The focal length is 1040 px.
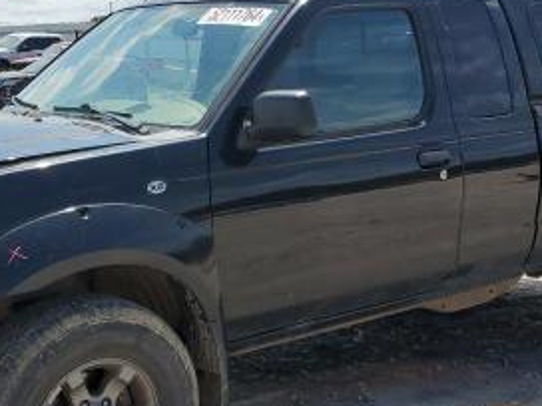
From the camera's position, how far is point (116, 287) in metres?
4.08

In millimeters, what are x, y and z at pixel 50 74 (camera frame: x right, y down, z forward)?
(-1076, -626, 5079)

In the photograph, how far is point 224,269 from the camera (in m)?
4.06

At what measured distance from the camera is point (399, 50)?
4739 mm

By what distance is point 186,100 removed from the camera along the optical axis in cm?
424

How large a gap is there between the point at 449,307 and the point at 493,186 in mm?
631

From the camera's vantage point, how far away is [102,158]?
3731 mm

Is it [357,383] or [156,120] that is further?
[357,383]

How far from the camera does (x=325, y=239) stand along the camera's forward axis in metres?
4.37

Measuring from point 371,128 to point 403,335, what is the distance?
2159 mm

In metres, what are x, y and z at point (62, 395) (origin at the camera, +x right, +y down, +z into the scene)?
(-0.74, 0.69, 3.66)

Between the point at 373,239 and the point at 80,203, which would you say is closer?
the point at 80,203

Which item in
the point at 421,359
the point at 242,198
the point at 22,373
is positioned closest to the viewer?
the point at 22,373

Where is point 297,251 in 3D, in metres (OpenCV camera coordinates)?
(0.11, 0.20, 4.29)

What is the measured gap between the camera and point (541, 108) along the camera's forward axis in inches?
207

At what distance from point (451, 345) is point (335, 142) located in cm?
227

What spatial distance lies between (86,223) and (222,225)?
24.8 inches

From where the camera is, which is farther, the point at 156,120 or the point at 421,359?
the point at 421,359

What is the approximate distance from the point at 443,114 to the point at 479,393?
5.02ft

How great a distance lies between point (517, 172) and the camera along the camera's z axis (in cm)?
509

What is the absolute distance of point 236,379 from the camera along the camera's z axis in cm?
553

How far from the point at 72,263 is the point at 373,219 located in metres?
1.50

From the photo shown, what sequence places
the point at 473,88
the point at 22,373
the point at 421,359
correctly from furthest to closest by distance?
the point at 421,359, the point at 473,88, the point at 22,373
